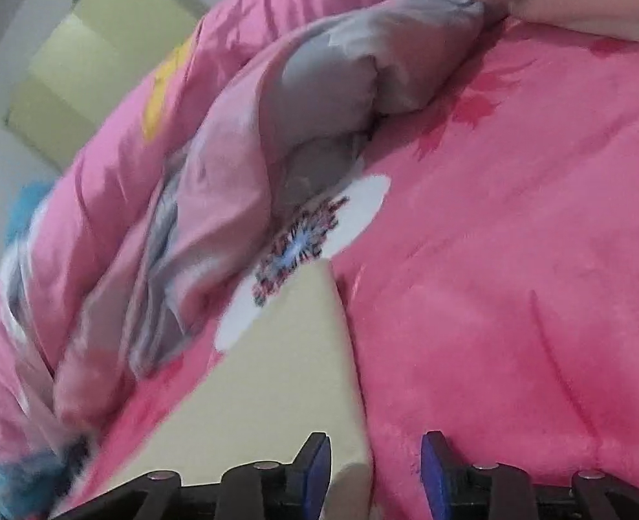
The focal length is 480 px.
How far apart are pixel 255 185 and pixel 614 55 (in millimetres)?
354

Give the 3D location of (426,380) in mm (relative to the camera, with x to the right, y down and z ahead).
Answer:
(40, 45, 176)

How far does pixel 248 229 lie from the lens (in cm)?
52.2

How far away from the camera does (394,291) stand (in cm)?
25.2

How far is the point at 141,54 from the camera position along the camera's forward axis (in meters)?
2.05

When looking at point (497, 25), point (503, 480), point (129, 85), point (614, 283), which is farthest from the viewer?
point (129, 85)

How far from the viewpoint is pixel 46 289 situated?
1.886 ft

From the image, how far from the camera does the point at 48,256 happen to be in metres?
0.57

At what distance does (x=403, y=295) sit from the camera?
0.24 meters

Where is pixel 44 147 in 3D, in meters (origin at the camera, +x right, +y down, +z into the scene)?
(-1.481, -0.642, 2.251)

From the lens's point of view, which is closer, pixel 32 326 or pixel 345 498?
pixel 345 498

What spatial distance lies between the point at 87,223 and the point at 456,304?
0.51 meters

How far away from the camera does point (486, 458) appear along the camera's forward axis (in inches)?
4.99

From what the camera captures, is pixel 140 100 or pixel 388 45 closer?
pixel 388 45

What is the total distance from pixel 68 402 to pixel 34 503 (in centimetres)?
24.7

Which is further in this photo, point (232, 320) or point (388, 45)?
point (232, 320)

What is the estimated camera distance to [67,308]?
583 millimetres

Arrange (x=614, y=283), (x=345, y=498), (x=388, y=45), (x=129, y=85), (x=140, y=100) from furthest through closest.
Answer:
(x=129, y=85), (x=140, y=100), (x=388, y=45), (x=345, y=498), (x=614, y=283)

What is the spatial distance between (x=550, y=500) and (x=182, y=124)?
0.57m

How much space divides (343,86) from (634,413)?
1.258 feet

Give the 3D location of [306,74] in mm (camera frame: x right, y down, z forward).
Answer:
(-15, -167, 413)

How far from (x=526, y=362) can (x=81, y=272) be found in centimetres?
57.9

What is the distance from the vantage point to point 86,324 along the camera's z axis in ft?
1.93
